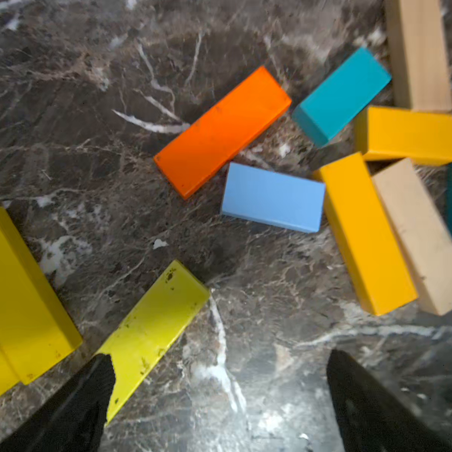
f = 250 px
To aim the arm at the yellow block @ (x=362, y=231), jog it 0.089 metres right and 0.012 metres up.
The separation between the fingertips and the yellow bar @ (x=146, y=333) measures 0.060 metres.
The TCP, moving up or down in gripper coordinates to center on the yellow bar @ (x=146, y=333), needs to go 0.028 metres down.
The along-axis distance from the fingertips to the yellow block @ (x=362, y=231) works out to 0.072 metres.
